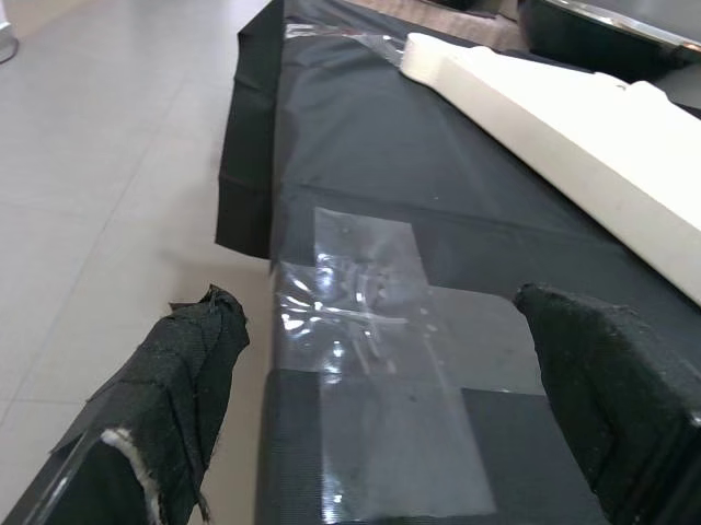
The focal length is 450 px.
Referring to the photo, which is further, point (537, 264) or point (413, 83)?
point (413, 83)

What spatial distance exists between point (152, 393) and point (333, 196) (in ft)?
0.665

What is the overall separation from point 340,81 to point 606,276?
0.265 metres

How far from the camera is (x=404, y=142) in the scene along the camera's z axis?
0.337 m

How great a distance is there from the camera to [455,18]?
3.193 ft

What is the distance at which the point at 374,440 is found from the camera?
0.149 meters

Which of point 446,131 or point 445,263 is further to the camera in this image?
point 446,131

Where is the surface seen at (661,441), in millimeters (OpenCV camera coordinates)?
(42, 25, 61)

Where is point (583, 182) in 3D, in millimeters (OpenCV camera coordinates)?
(167, -57, 327)

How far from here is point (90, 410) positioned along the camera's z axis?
0.060 m

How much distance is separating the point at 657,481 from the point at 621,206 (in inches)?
11.30

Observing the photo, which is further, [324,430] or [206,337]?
[324,430]

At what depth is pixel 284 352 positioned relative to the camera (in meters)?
0.166

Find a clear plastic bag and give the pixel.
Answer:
[351, 263]

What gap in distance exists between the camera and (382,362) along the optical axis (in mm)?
175

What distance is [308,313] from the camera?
0.184 m

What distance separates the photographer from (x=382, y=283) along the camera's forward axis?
0.689 ft

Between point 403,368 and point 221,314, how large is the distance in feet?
0.336
